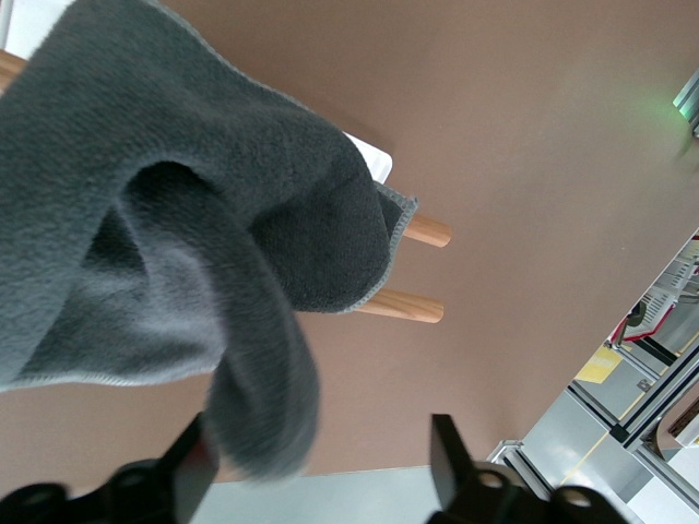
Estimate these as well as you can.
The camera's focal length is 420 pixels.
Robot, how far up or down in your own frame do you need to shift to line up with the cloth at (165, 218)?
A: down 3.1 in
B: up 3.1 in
B
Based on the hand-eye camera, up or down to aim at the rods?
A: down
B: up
B
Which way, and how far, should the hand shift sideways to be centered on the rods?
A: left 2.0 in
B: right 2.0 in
B
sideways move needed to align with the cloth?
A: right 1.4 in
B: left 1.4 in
B
